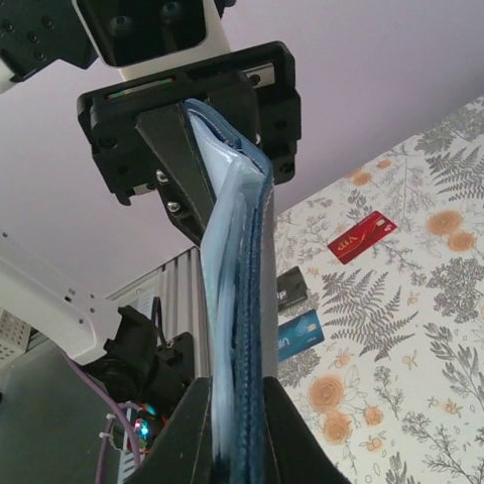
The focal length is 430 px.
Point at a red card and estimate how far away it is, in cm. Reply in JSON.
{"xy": [374, 227], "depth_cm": 58.5}
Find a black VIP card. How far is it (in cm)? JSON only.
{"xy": [291, 281], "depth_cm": 60.5}
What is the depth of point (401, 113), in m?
0.695
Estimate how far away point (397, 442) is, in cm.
38.5
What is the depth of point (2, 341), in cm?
88.3
